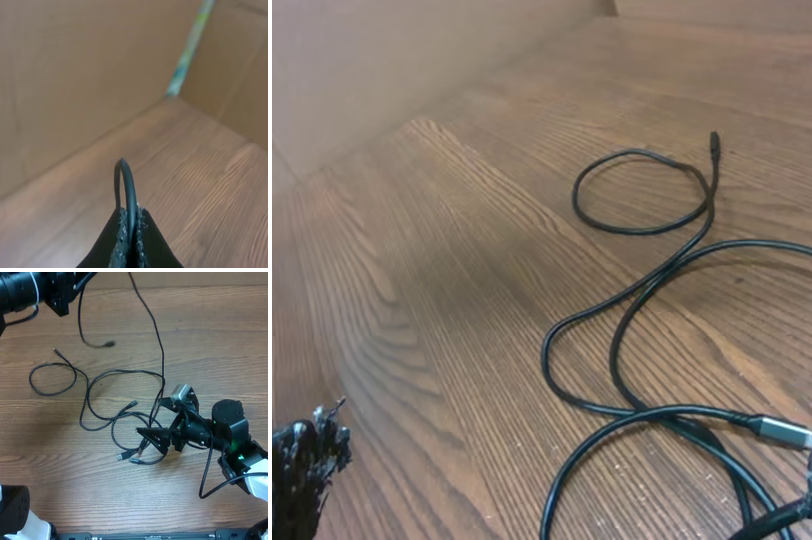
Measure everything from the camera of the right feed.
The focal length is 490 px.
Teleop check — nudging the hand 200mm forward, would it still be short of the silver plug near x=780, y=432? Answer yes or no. No
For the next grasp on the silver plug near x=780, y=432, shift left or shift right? Right
